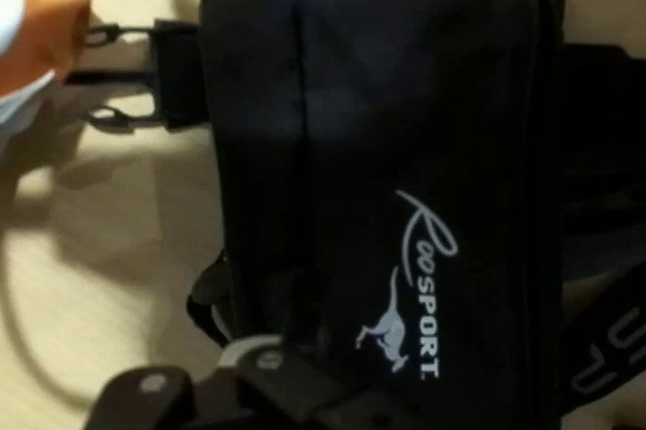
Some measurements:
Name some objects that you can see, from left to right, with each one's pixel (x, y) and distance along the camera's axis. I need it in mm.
black strap: [173, 74], 199 mm
black strap: [212, 289], 211 mm

